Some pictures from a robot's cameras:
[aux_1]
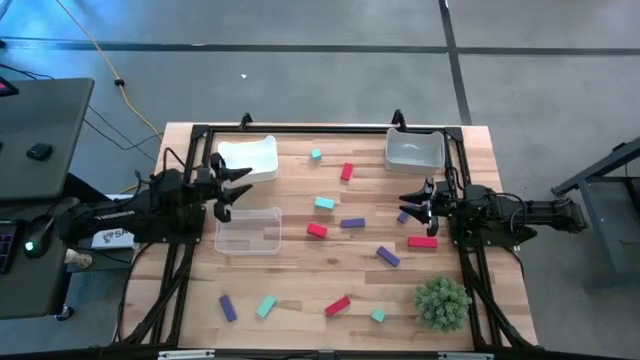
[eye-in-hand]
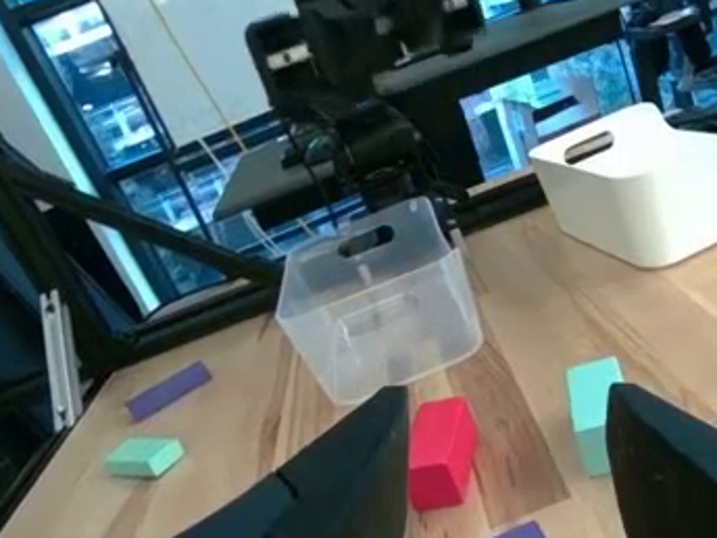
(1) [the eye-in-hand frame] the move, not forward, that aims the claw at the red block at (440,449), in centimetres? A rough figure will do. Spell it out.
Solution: Left by two centimetres / down by fifteen centimetres.
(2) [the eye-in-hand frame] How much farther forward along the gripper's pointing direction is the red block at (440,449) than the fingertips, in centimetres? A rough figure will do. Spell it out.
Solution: Twenty-two centimetres.
